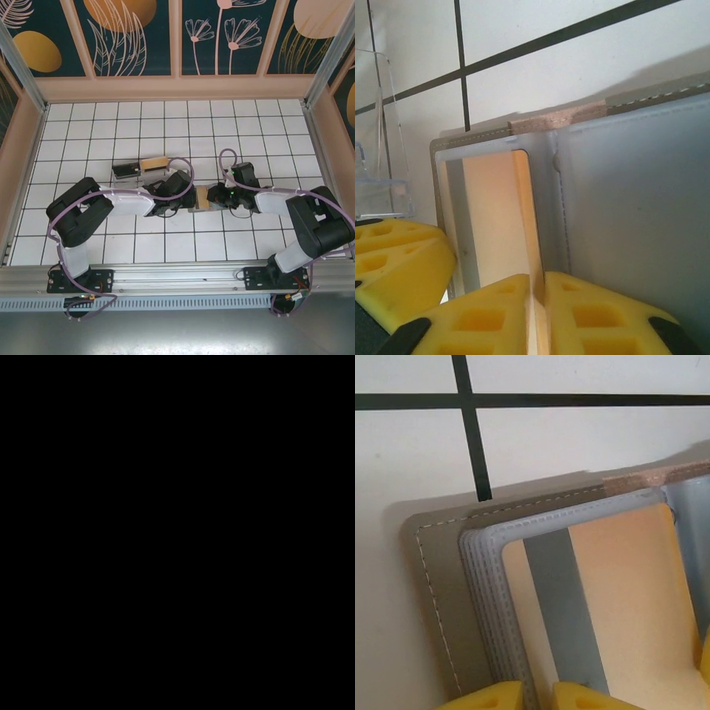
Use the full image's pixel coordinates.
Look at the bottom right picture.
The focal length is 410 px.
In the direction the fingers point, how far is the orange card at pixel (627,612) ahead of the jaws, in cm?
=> 1.9 centimeters
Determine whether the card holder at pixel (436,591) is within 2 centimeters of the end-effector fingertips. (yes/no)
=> No
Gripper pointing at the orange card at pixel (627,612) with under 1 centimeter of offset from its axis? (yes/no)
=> No
